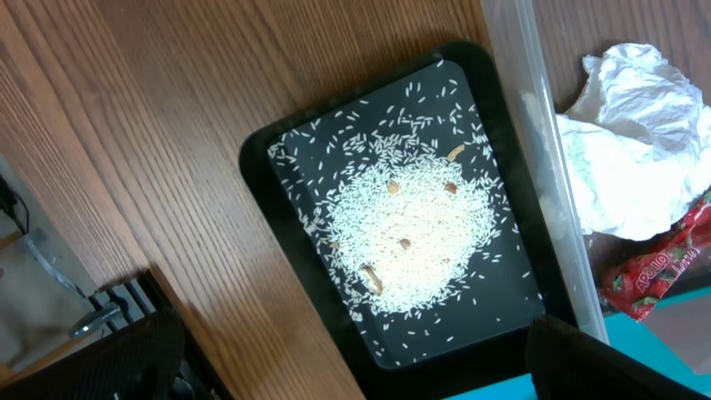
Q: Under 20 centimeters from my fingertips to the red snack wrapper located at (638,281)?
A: No.
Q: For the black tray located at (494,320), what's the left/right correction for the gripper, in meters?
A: right 0.128
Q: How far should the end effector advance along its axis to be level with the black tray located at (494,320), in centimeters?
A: 18.0
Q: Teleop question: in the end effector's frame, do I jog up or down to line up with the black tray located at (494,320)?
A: down
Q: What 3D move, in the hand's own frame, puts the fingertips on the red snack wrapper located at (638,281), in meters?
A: right 0.214, down 0.102 and forward 0.146
